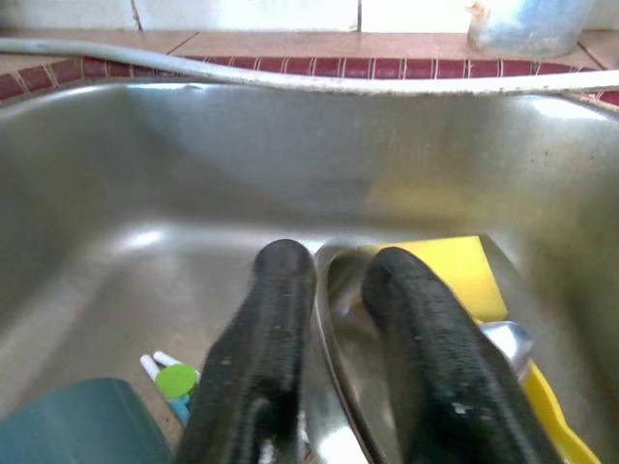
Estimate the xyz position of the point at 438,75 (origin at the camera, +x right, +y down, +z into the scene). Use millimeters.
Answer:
(78, -94, 237)

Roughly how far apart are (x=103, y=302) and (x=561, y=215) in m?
0.34

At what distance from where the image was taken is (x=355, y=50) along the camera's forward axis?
270mm

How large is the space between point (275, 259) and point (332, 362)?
2.9cm

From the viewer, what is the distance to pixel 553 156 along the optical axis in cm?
23.1

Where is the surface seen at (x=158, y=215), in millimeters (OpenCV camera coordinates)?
(-131, -13, 335)

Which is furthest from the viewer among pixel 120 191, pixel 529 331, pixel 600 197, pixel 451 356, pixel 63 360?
pixel 120 191

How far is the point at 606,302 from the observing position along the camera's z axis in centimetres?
21.2

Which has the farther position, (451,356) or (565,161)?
(565,161)

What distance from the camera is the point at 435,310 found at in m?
0.07

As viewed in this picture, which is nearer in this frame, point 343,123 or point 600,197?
point 600,197

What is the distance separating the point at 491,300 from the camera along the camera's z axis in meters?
0.27

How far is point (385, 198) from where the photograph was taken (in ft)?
0.96

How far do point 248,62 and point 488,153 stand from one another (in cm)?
17.1

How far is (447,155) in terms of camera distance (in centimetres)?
25.8

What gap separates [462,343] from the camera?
63 millimetres

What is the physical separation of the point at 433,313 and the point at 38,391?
290 mm
